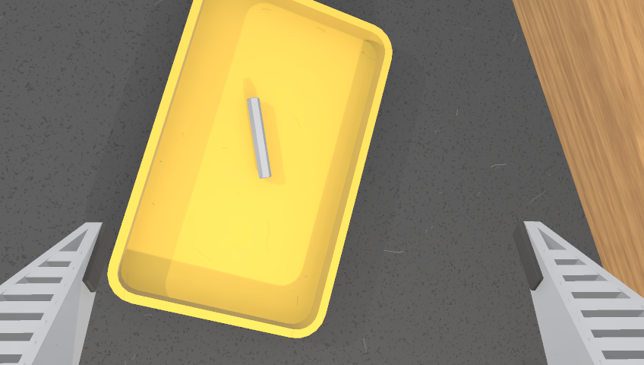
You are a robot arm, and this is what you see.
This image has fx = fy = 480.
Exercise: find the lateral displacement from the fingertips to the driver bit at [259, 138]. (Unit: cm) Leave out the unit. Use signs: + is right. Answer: -2.6
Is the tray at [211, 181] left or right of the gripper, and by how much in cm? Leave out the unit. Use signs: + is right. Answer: -4.8
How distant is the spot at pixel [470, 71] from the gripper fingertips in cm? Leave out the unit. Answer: 18.7
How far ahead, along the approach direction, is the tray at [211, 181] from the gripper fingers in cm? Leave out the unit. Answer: 8.0
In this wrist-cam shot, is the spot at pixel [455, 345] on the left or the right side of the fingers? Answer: right
